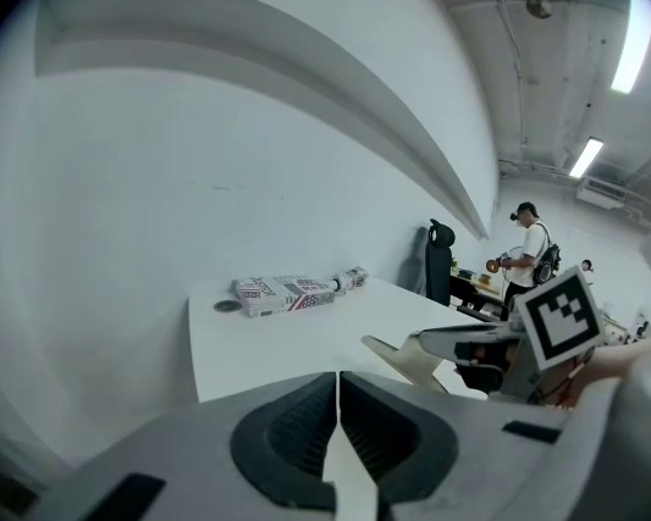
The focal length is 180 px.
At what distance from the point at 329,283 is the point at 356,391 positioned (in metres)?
0.539

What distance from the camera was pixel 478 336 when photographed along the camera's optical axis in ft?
0.479

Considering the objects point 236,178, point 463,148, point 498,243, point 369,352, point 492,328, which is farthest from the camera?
point 498,243

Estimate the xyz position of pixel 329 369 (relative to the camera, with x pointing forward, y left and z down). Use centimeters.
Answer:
(27.5, -0.5, 18.1)

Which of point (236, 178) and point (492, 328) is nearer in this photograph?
point (492, 328)

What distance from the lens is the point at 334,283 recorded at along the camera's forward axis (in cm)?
62.6

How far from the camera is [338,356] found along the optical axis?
12.17 inches

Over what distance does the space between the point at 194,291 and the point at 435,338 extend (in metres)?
0.558

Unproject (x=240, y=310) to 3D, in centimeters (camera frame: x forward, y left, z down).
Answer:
(41.5, 20.8, 11.9)

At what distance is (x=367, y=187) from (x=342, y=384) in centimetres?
79.8

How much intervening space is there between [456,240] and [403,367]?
221.8 cm

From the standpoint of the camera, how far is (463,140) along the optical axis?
3.397ft

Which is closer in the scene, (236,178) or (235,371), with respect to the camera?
(235,371)

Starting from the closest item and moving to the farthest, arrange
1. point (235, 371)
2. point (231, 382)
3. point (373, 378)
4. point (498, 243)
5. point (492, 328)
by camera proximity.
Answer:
point (373, 378) < point (492, 328) < point (231, 382) < point (235, 371) < point (498, 243)

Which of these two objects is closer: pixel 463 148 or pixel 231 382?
pixel 231 382

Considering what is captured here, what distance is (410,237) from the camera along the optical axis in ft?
3.679

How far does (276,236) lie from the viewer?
1.872 feet

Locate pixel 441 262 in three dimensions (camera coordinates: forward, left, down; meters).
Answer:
(1.138, -0.798, 0.005)

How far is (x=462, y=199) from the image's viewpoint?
1520 mm

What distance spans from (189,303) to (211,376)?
0.262 metres

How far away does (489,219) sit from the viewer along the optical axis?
2696 mm

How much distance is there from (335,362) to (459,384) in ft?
0.791

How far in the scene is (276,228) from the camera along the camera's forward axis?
566 mm
